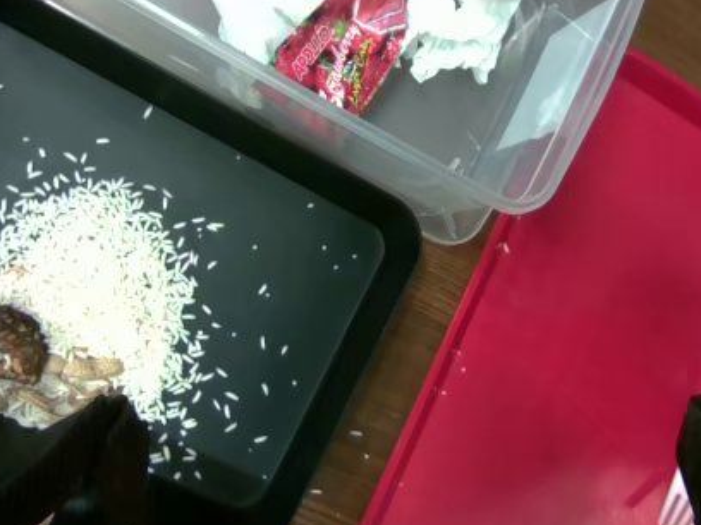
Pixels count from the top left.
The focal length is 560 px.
> left/right distance from the fingertips to the black tray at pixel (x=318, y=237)
Write numbers in words.
Left by five centimetres
> How far in the gripper's pointing direction does the black tray lie beyond the fingertips? Write numbers in words.
Twenty centimetres
> What planar move lines the claw up with the red candy wrapper, no forward motion? Write numbers in words.
Left by four centimetres, up by two centimetres
